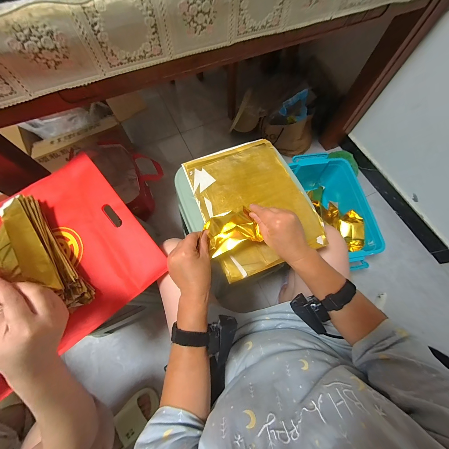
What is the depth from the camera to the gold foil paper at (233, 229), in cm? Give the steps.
Edge pixels: (208, 242), (257, 225)
Actual size parallel to the image plane ≈ 10.1 cm
Size in the image = √((257 − 208)² + (242 − 225)²) = 52 px
Focal length ≈ 200 px
Distance from the camera = focal length × actual size ÷ size in the image = 200 × 10.1 ÷ 52 = 38.8 cm
